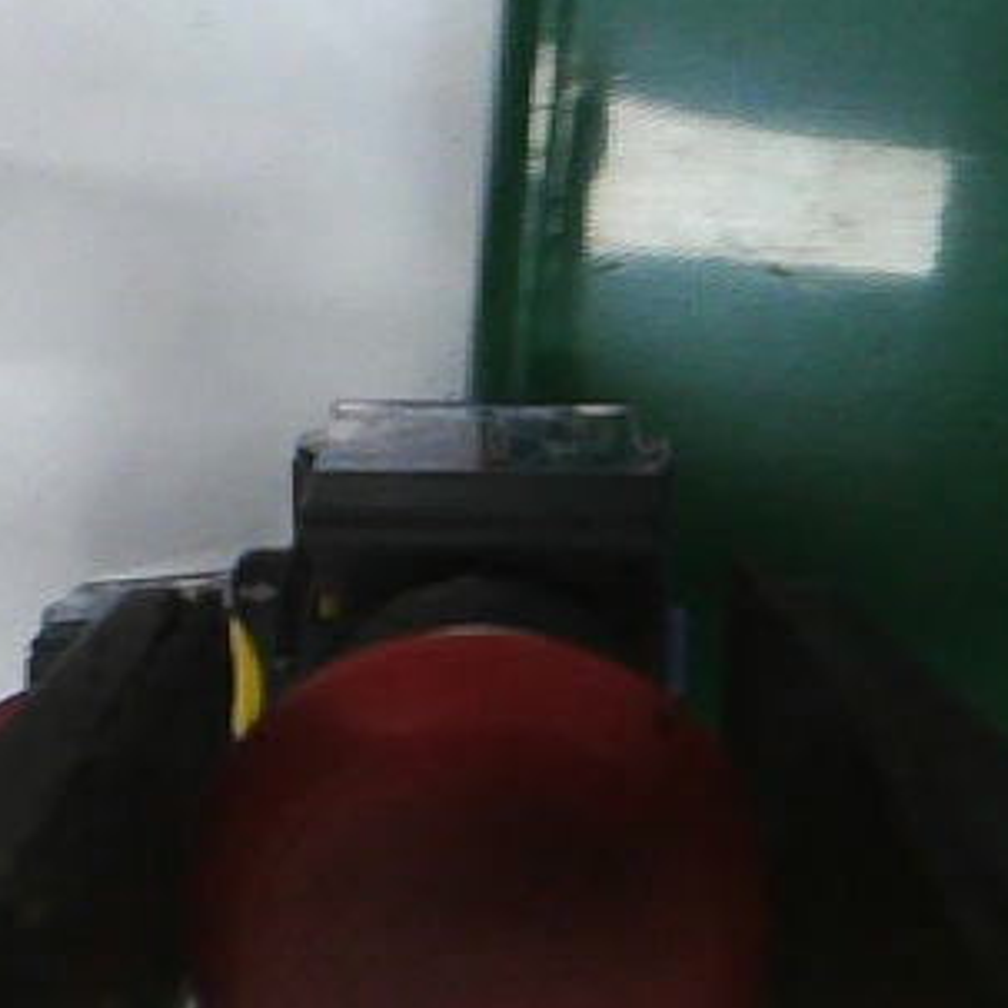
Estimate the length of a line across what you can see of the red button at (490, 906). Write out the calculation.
Physical span: about 3.7 cm
Endpoints: (194, 906), (763, 906)
Span in the image = 763 - 194 = 569 px
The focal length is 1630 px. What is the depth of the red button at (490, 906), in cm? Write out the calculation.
Distance = focal length * physical span / span in the image = 1630 * 3.7 / 569 = 10.6 cm
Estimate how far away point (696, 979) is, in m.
0.104
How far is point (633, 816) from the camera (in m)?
0.103
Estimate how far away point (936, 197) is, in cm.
21.6
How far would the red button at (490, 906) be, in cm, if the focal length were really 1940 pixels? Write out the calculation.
Distance = focal length * physical span / span in the image = 1940 * 3.7 / 569 = 12.6 cm
